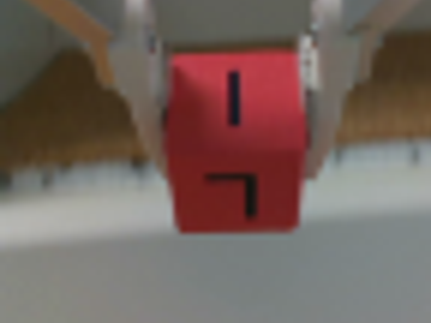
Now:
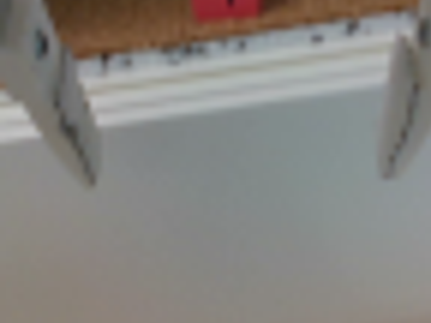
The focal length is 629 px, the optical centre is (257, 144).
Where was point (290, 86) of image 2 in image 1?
[403, 194]
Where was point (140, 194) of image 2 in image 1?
[227, 307]
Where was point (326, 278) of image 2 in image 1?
out of view
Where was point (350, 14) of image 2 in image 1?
out of view
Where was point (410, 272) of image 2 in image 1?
out of view
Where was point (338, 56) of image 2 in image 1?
out of view
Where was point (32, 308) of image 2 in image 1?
out of view
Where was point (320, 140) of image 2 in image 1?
out of view
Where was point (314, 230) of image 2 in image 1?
out of view
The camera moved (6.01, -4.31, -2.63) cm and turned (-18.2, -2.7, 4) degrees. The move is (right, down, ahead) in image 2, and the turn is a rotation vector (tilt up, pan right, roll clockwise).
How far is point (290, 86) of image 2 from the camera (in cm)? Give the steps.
Match in image 1: (403, 194)
Lens distortion: small
Corrected for the turn = (403, 194) rotated by (18.2, 2.7, -4) degrees = (436, -21)
Shift in x = 436 - 290 = 146 px
Pixels from centre = 436 - 257 = 179 px
Depth = (focal length · move right - pixels from centre · move ahead) / shift = (629 · 6.01 - 179 · (-2.63)) / 146 = (3780.29 - (-470.77)) / 146 = 4251.06 / 146 = 29.1 cm
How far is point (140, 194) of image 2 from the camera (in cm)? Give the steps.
Match in image 1: (227, 307)
Lens distortion: small
Corrected for the turn = (227, 307) rotated by (18.2, 2.7, -4) degrees = (262, 104)
Shift in x = 262 - 140 = 122 px
Pixels from centre = 262 - 257 = 5 px
Depth = (focal length · move right - pixels from centre · move ahead) / shift = (629 · 6.01 - 5 · (-2.63)) / 122 = (3780.29 - (-13.15)) / 122 = 3793.44 / 122 = 31.1 cm
